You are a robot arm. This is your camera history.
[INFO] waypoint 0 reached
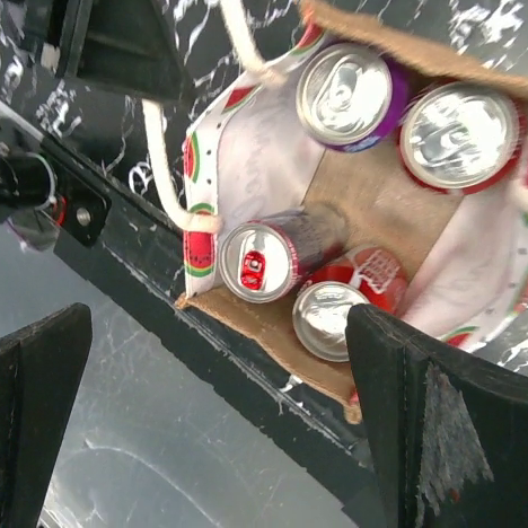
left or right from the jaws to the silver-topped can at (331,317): Right.
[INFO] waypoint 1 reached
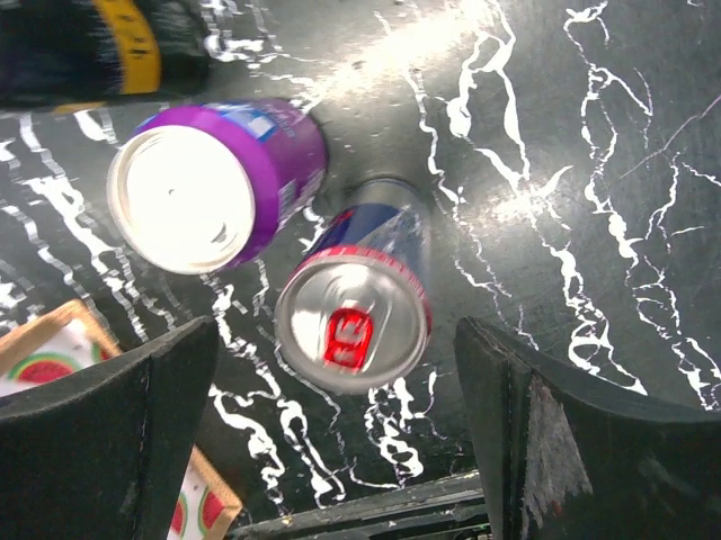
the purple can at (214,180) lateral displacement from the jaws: 4.3cm left.
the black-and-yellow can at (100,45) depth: 16.5cm.
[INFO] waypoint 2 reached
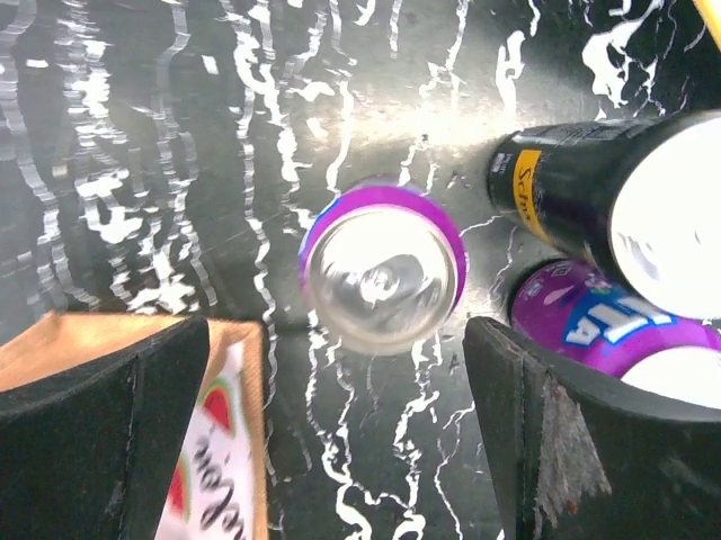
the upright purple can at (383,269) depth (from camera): 15.5cm.
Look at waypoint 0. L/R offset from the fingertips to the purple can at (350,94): 7.1cm right.
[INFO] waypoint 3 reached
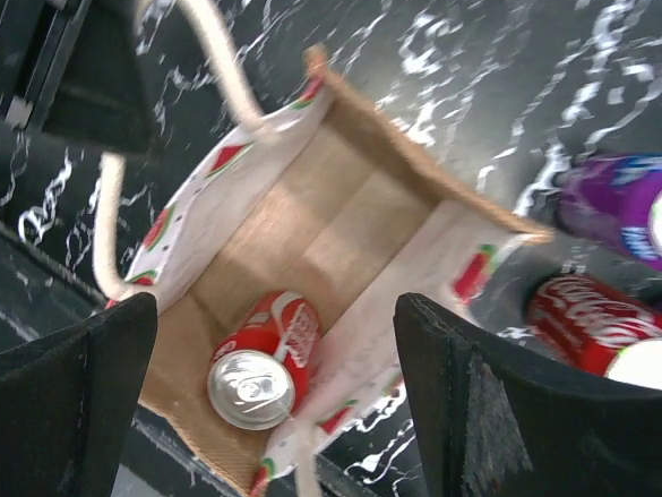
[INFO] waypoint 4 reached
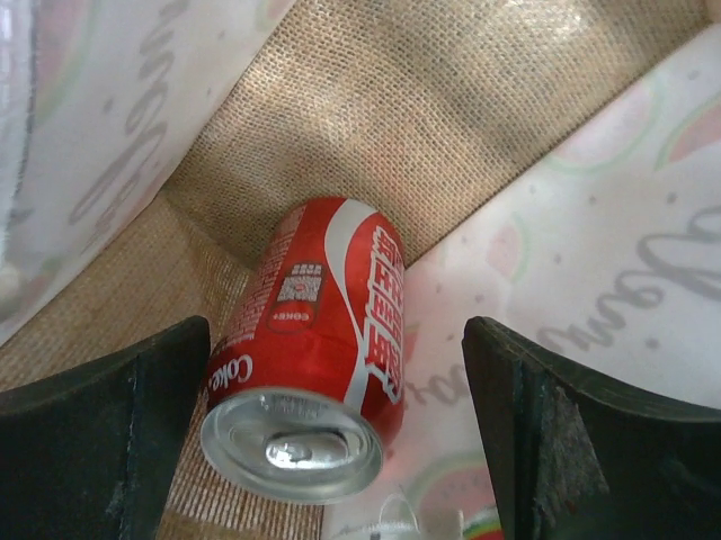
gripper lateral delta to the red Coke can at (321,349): 0.4cm left.
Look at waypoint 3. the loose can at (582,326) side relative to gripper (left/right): Right.
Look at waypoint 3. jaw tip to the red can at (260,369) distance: 13.3cm.
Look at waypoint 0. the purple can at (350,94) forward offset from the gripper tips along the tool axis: 14.7cm.
